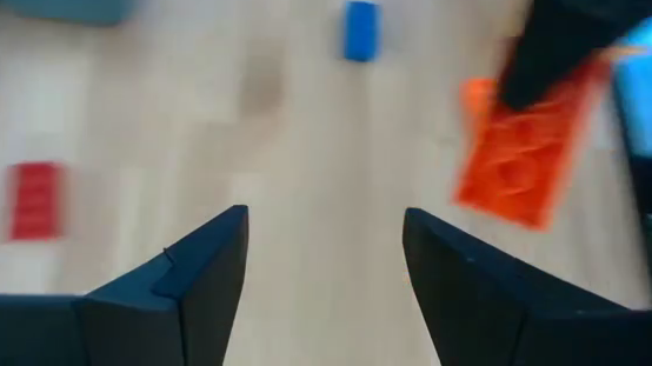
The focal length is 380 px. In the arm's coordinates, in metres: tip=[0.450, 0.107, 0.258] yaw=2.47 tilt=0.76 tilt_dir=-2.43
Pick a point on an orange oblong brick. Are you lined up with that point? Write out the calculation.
Orange oblong brick: at (526, 141)
Where the gripper would land if lowered straight down: (257, 288)
Error right in the image: about 0.074 m
Error up in the image: about 0.033 m
Image right, in the arm's axes = (cos(yaw), sin(yaw)) = (cos(2.47), sin(2.47)) = (-0.783, 0.622)
Image up, in the arm's axes = (-sin(yaw), cos(yaw)) = (-0.622, -0.783)
Move = error right * image right + error up * image up = 0.074 * (-0.783, 0.622) + 0.033 * (-0.622, -0.783) = (-0.078, 0.020) m
Target = tip + move = (0.450, 0.107) + (-0.078, 0.020) = (0.372, 0.127) m
Length of the move = sqrt((-0.078)^2 + 0.020^2) = 0.081 m
Lined up (within 0.02 m)? 0.081 >= 0.02, so no
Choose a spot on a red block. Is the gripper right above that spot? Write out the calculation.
Red block: at (37, 177)
Where the gripper would land if lowered straight down: (257, 288)
Error right in the image: about -0.187 m
Error up in the image: about 0.083 m
Image right, in the arm's axes = (cos(yaw), sin(yaw)) = (cos(2.47), sin(2.47)) = (-0.783, 0.622)
Image up, in the arm's axes = (-sin(yaw), cos(yaw)) = (-0.622, -0.783)
Move = error right * image right + error up * image up = -0.187 * (-0.783, 0.622) + 0.083 * (-0.622, -0.783) = (0.095, -0.181) m
Target = tip + move = (0.450, 0.107) + (0.095, -0.181) = (0.545, -0.074) m
Length of the move = sqrt(0.095^2 + (-0.181)^2) = 0.204 m
Lined up (within 0.02 m)? 0.204 >= 0.02, so no
